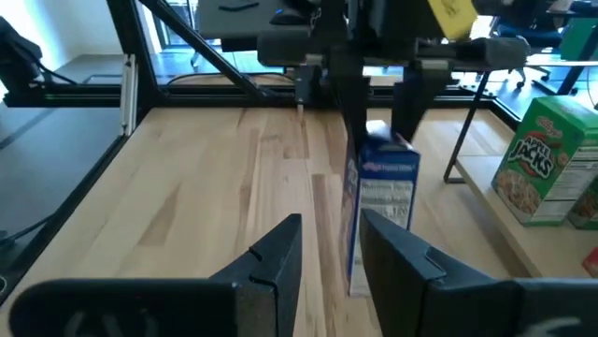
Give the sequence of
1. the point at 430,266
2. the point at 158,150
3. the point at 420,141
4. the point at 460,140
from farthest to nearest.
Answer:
the point at 420,141
the point at 158,150
the point at 460,140
the point at 430,266

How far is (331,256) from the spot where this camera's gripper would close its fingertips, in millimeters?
254

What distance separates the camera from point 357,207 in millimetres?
226

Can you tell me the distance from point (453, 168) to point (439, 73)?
0.315 metres

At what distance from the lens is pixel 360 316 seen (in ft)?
0.966

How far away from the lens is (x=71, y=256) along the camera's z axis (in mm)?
337

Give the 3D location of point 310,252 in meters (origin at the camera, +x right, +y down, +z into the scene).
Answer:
(0.008, 0.097, 0.352)

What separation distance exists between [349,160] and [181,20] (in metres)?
0.459

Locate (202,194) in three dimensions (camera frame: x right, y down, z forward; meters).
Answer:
(-0.142, 0.036, 0.423)

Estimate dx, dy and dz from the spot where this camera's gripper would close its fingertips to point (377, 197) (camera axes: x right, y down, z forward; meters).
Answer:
(0.044, 0.002, 0.114)

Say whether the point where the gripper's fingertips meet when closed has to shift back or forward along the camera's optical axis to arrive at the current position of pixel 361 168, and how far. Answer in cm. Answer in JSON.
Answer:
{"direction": "forward", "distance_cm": 10.4}

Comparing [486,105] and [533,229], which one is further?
[486,105]

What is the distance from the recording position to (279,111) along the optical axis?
0.623m

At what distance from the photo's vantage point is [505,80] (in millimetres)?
3201

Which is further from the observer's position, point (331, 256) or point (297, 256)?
point (331, 256)

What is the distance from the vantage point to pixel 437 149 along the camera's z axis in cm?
53.2

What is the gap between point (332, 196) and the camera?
1.407ft

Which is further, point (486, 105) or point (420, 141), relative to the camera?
point (486, 105)

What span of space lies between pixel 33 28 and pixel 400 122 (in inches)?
148.29

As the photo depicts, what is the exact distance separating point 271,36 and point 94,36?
3.909 meters

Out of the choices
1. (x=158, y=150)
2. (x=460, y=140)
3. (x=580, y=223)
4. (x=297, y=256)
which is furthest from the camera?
(x=158, y=150)

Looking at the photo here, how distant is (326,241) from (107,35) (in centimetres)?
382.9

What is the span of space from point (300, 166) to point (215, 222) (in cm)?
16.2

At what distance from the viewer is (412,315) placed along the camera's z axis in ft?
0.211

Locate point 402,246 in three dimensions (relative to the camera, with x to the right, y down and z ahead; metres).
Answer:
(0.024, 0.019, 0.074)

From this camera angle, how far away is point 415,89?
21.4 cm

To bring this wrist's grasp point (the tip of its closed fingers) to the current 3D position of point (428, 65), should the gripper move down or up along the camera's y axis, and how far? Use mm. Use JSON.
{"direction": "up", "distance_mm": 89}
